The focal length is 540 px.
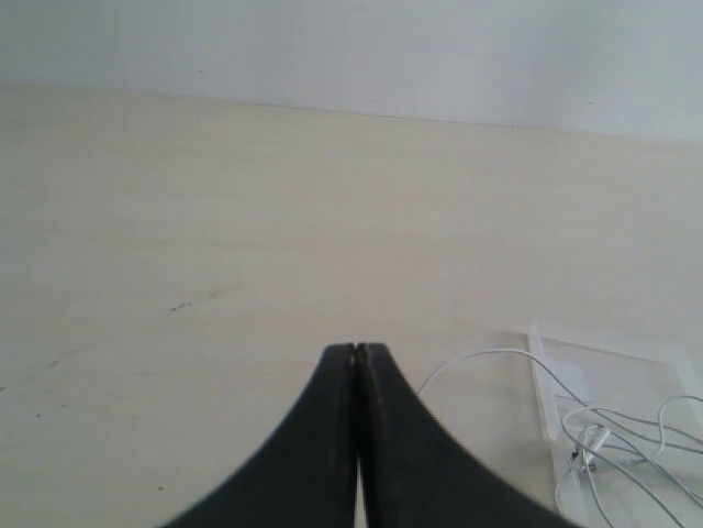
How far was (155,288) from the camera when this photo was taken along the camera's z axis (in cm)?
37.6

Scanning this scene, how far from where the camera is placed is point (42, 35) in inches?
22.43

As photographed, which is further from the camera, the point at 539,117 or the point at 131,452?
the point at 539,117

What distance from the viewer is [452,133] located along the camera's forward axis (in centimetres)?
67.6

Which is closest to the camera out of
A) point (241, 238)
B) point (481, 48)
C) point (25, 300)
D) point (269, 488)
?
point (269, 488)

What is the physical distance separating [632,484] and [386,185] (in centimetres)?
32.8

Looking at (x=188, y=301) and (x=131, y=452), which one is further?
(x=188, y=301)

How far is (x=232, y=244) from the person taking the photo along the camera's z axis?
0.43 metres

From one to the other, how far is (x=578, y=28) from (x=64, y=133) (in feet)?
1.91

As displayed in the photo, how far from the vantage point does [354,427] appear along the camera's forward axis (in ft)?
0.31

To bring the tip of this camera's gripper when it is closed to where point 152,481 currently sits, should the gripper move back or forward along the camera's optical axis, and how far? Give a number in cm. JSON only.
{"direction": "forward", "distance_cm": 14.9}

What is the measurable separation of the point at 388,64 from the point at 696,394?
1.499 ft

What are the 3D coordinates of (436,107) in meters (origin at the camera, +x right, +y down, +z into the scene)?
(0.111, -0.168, 0.691)

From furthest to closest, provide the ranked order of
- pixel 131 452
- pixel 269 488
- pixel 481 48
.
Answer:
pixel 481 48
pixel 131 452
pixel 269 488

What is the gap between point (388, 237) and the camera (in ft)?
1.54

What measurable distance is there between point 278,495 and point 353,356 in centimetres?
4.5

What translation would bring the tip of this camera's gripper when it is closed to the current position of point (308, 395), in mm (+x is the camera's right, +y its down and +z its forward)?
(-9, -5, -27)

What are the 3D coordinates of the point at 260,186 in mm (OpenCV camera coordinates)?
(-83, -49, 506)

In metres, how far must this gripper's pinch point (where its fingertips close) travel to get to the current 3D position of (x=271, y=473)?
0.05

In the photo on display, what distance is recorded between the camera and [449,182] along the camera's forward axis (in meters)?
0.57

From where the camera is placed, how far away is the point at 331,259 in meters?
0.43

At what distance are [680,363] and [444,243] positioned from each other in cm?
19.6

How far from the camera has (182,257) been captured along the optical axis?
1.331 ft

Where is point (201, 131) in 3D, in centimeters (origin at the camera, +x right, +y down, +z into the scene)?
(-15.6, -11.4, 57.4)

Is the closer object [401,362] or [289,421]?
[289,421]

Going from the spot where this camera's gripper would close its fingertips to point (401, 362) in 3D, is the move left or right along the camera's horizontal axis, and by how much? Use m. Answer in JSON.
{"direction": "right", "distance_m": 0.033}

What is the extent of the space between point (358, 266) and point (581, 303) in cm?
18.2
